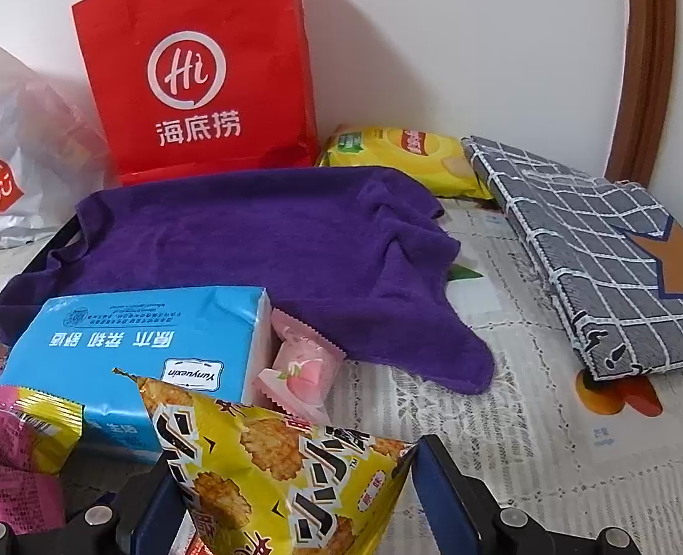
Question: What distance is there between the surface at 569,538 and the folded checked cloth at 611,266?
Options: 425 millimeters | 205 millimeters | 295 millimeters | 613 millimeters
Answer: 295 millimeters

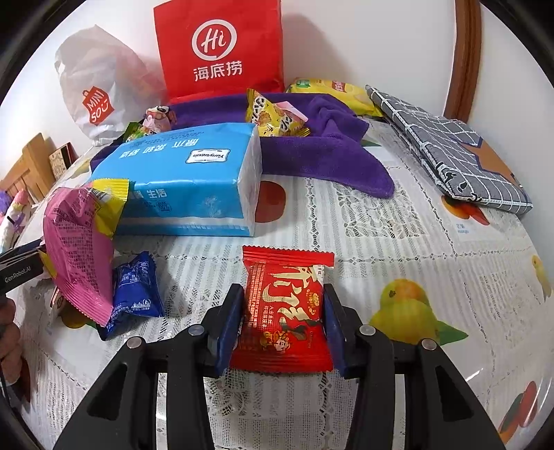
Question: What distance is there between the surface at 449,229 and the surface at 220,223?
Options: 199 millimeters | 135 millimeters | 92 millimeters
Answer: 199 millimeters

